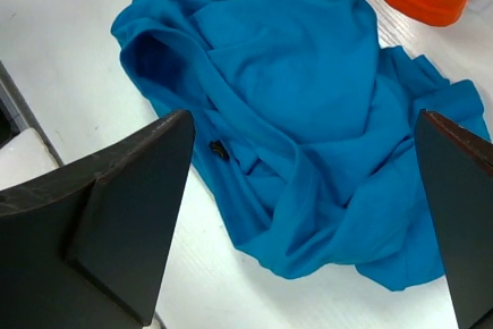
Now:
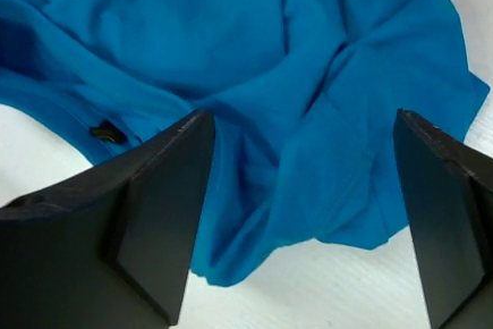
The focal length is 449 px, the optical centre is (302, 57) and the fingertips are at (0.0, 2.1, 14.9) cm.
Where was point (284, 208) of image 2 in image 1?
[346, 231]
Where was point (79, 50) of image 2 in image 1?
[223, 85]
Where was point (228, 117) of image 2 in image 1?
[315, 162]
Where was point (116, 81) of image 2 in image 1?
[242, 113]
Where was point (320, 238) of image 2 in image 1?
[357, 266]
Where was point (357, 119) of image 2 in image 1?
[409, 187]
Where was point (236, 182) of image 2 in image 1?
[314, 206]
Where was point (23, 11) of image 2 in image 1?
[193, 49]
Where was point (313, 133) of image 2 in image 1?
[380, 184]
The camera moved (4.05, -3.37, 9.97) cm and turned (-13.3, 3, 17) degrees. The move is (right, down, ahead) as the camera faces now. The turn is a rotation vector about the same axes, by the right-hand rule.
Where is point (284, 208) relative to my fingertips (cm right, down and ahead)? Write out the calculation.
Same point in image 1: (346, 231)
Lens distortion: small
Without the rotation = (346, 231) rotated by (13.3, -3, -17) degrees = (352, 104)
Shift in y = 104 - 208 = -104 px
Pixels from centre = 104 - 57 = 47 px
Depth = (focal length * move down - pixels from centre * move ahead) / shift = (449 * (-3.37) - 47 * 9.97) / (-104) = (-1513.13 - 468.59) / (-104) = -1981.72 / (-104) = 19.1 cm
Right of the camera = (x - centre x) * depth / focal length = (284 - 302) * 19.1 / 449 = -0.8 cm
Down from the camera = (y - centre y) * depth / focal length = (208 - 57) * 19.1 / 449 = 6.4 cm
Offset = (right, down, depth) - fingertips = (-0.8, 6.4, 19.1) - (0.0, 2.1, 14.9) = (-0.8, 4.3, 4.2) cm
Would closing now pinch that exact spot? no
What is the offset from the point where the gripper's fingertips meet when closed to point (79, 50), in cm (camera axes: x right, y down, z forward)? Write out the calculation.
Same point in image 1: (223, 85)
Lens distortion: small
Without the rotation = (223, 85) rotated by (13.3, -3, -17) degrees = (194, 7)
Shift in x = 194 - 79 = 115 px
Pixels from centre = 194 - 302 = -108 px
Depth = (focal length * move right - pixels from centre * move ahead) / shift = (449 * 4.05 - (-108) * 9.97) / 115 = (1818.45 - (-1076.76)) / 115 = 2895.21 / 115 = 25.2 cm
Right of the camera = (x - centre x) * depth / focal length = (79 - 302) * 25.2 / 449 = -12.5 cm
Down from the camera = (y - centre y) * depth / focal length = (50 - 57) * 25.2 / 449 = -0.4 cm
Offset = (right, down, depth) - fingertips = (-12.5, -0.4, 25.2) - (0.0, 2.1, 14.9) = (-12.5, -2.5, 10.3) cm
Would closing now pinch that exact spot? no
